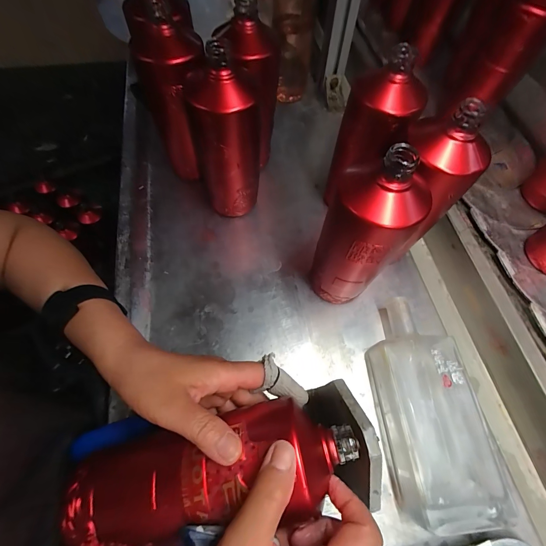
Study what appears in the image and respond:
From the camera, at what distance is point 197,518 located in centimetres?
19.2

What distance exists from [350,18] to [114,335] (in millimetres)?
670

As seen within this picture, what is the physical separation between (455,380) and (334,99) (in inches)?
22.69

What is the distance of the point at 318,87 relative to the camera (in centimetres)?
64.6

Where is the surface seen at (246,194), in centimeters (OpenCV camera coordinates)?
(-3.7, -11.1, 41.4)

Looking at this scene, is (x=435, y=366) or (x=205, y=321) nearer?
(x=435, y=366)

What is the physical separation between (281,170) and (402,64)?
23.9 centimetres

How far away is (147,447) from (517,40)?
68.3 cm

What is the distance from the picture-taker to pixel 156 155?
0.49 m

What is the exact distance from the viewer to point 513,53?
43.6 centimetres

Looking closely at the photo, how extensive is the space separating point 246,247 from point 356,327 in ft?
0.62

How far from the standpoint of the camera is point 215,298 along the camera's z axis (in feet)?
1.30

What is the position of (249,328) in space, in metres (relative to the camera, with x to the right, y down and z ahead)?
(-0.031, 0.072, 0.379)

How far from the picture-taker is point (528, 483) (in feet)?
1.13

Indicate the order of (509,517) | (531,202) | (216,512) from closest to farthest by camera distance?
1. (216,512)
2. (509,517)
3. (531,202)

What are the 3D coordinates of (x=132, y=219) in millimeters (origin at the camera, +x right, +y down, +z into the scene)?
(-208, -79, 436)

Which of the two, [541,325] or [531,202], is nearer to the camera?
[541,325]

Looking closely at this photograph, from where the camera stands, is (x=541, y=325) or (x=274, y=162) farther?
(x=274, y=162)

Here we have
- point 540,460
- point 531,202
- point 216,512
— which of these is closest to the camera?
point 216,512

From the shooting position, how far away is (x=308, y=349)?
373 mm

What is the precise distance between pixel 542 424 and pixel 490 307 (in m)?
0.14

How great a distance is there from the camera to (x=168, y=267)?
41.0 cm

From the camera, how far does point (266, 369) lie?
25.2cm
